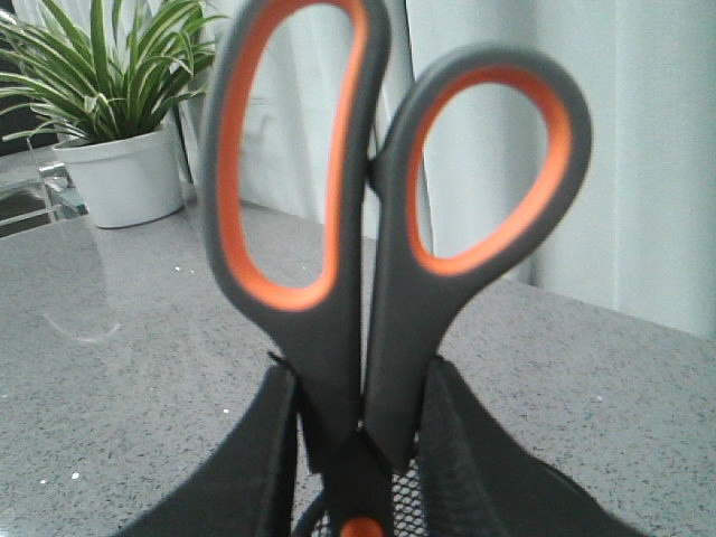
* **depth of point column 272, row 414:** 9.1 cm
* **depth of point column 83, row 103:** 77.9 cm
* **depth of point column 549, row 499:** 6.7 cm
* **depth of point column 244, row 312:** 11.7 cm
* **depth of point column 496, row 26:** 44.7 cm
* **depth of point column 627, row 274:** 41.7 cm
